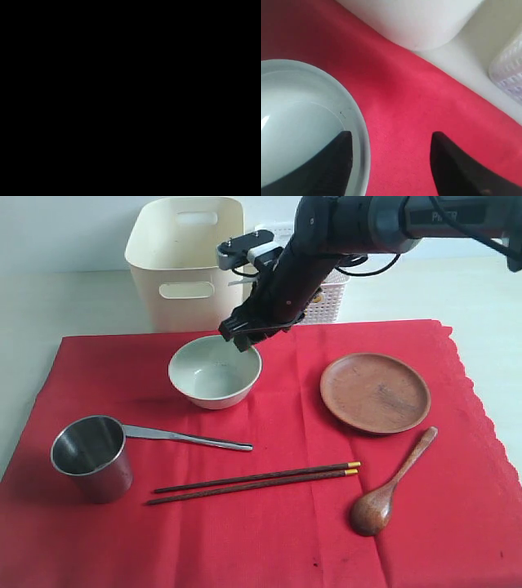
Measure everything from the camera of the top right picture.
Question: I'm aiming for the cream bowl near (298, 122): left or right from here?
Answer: left

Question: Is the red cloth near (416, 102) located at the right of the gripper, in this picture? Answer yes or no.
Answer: Yes

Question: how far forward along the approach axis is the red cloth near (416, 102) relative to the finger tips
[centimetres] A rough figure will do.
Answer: 5

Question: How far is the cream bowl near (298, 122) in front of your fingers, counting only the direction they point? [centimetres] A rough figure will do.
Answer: 5

